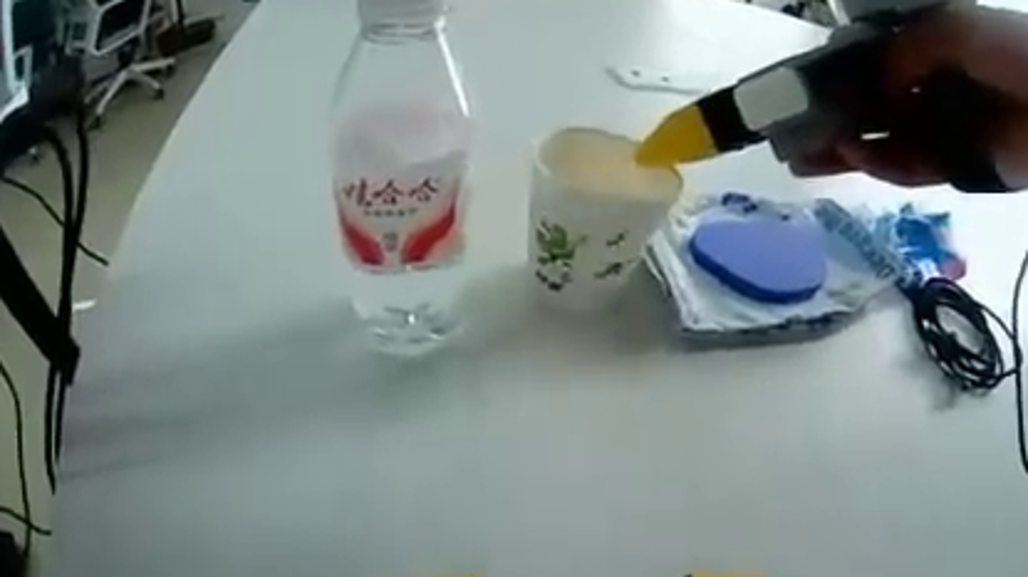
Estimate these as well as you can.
Question: To widen the gap between the plastic bottle near (402, 115) and the paper cup, which way in the picture should the plastic bottle near (402, 115) be slid, left or right?
Answer: Left.

Question: Should a gripper that must stay clear of the paper cup avoid moving left from the plastic bottle near (402, 115), as seen by the camera?
Answer: No.

Question: A robot reported the plastic bottle near (402, 115) as the more distant object compared with the paper cup. Was that report accurate?
Answer: No.

Question: A robot ignoring depth compares the image sizes of the plastic bottle near (402, 115) and the paper cup. Would it underestimate or overestimate the true size of the paper cup relative to the plastic bottle near (402, 115)?
Answer: Underestimate.

